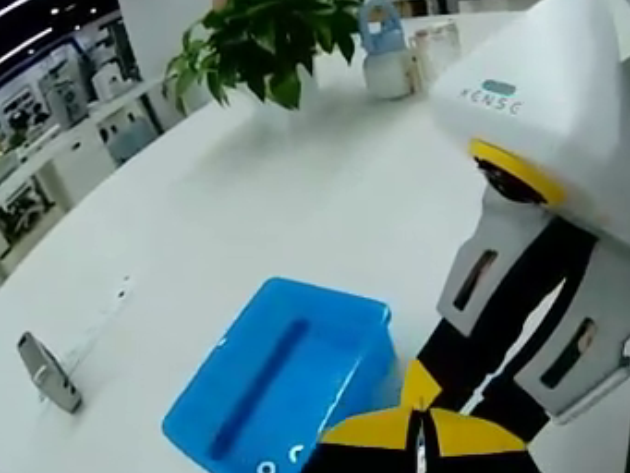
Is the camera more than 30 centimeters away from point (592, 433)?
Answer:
Nope
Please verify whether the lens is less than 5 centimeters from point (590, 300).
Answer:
Nope
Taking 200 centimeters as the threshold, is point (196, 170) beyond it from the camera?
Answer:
Nope
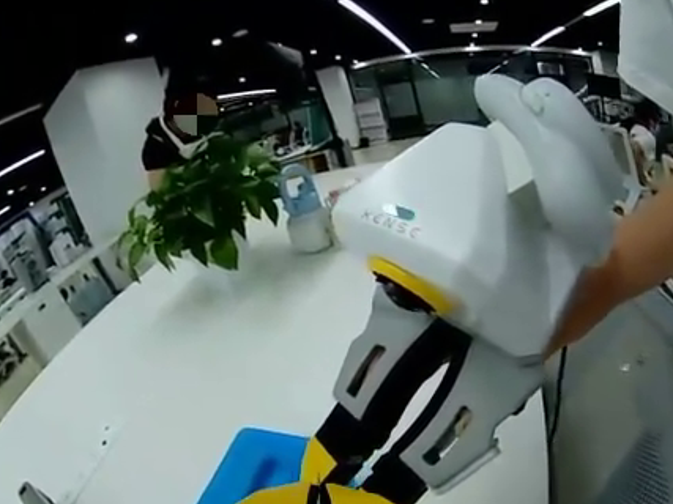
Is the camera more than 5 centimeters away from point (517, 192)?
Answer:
Yep
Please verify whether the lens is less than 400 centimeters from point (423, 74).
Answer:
Nope
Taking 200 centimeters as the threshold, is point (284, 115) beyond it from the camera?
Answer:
Yep
